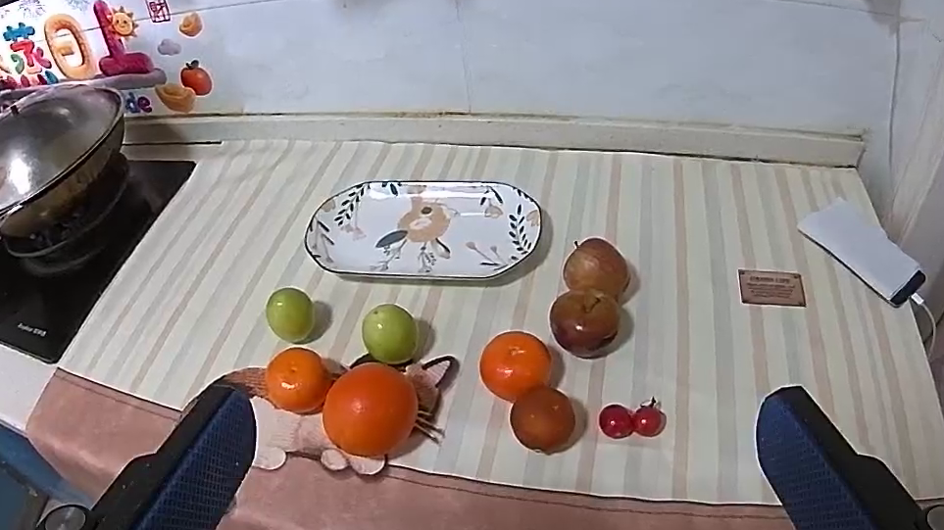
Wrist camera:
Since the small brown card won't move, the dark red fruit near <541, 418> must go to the right in the image to meet it.
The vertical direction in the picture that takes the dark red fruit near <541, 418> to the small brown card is up.
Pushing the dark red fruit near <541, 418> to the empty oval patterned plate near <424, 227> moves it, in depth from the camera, farther
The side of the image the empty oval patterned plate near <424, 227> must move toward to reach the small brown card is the right.
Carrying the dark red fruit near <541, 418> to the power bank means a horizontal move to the right in the frame.
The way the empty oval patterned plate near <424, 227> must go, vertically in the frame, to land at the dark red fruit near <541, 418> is down.
